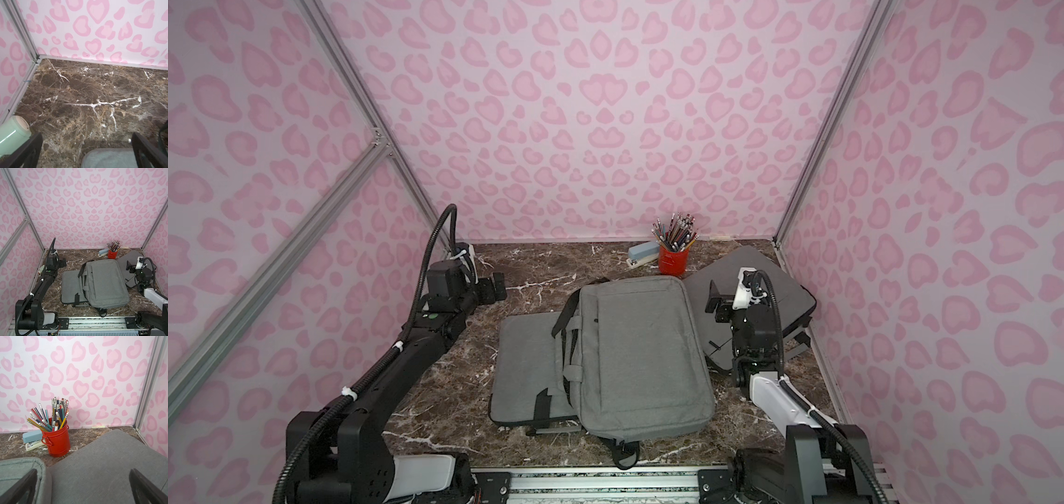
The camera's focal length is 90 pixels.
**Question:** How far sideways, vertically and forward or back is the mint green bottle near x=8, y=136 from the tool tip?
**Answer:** Left by 164 mm / down by 93 mm / forward by 66 mm.

